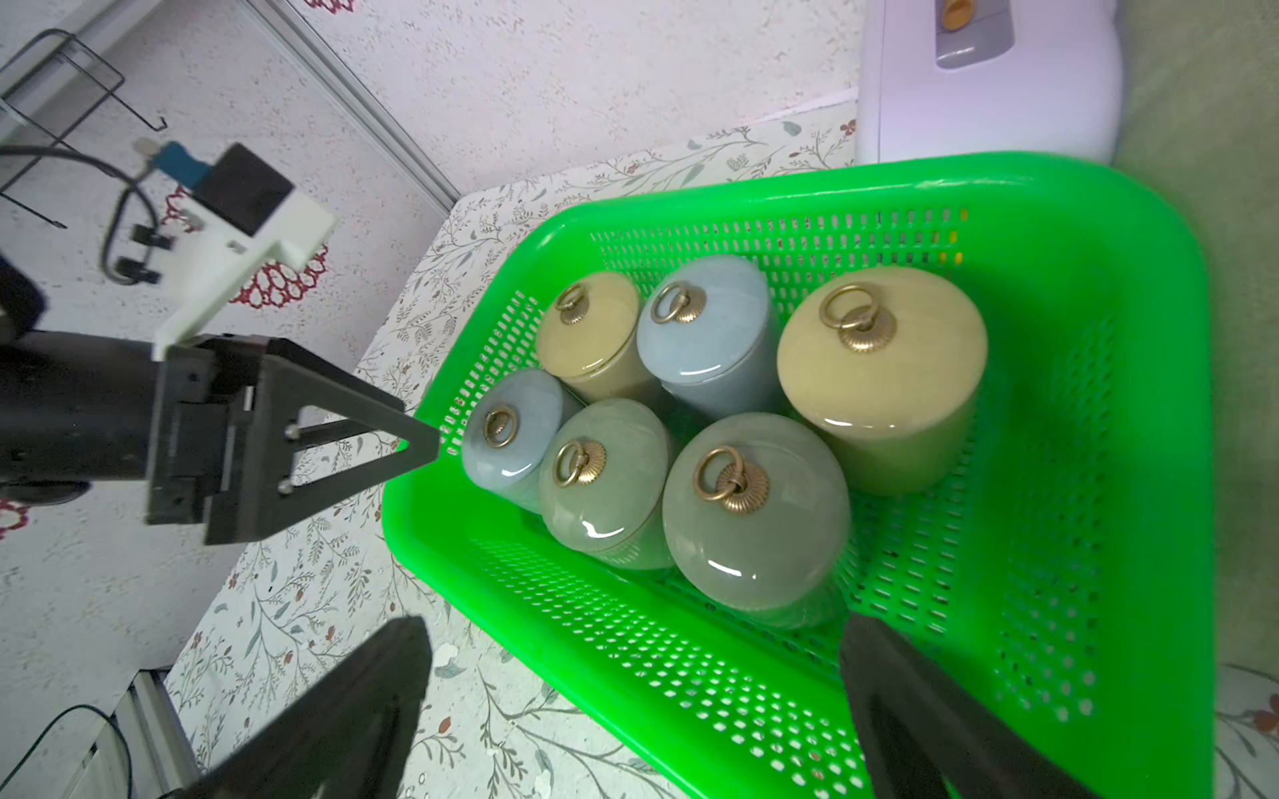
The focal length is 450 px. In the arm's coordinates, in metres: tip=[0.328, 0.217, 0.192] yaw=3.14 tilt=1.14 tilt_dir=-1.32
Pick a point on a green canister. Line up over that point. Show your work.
Green canister: at (755, 511)
Where the gripper would land: (804, 694)
Error right in the image ~ 0.011 m (measured parallel to the ground, though from here the point appears left of the landing spot)
Error up in the image ~ 0.053 m
Image right, in the arm's axes = (cos(yaw), sin(yaw)) = (cos(3.14), sin(3.14)) = (-1.000, 0.002)
Image up, in the arm's axes = (-sin(yaw), cos(yaw)) = (-0.002, -1.000)
Move = error right * image right + error up * image up = 0.011 * (-1.000, 0.002) + 0.053 * (-0.002, -1.000) = (-0.011, -0.053) m
Target = tip + move = (0.328, 0.217) + (-0.011, -0.053) = (0.317, 0.164) m
Length of the move = sqrt((-0.011)**2 + (-0.053)**2) = 0.054 m
Lined up before the move (within 0.02 m)? 0.054 >= 0.02, so no
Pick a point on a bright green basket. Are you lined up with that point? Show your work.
Bright green basket: at (1163, 415)
Where the gripper would land: (804, 694)
Error right in the image ~ 0.136 m
Error up in the image ~ 0.060 m
Image right, in the arm's axes = (cos(yaw), sin(yaw)) = (cos(3.14), sin(3.14)) = (-1.000, 0.002)
Image up, in the arm's axes = (-sin(yaw), cos(yaw)) = (-0.002, -1.000)
Move = error right * image right + error up * image up = 0.136 * (-1.000, 0.002) + 0.060 * (-0.002, -1.000) = (-0.136, -0.060) m
Target = tip + move = (0.328, 0.217) + (-0.136, -0.060) = (0.192, 0.157) m
Length of the move = sqrt((-0.136)**2 + (-0.060)**2) = 0.149 m
Lined up (within 0.02 m)? 0.149 >= 0.02, so no
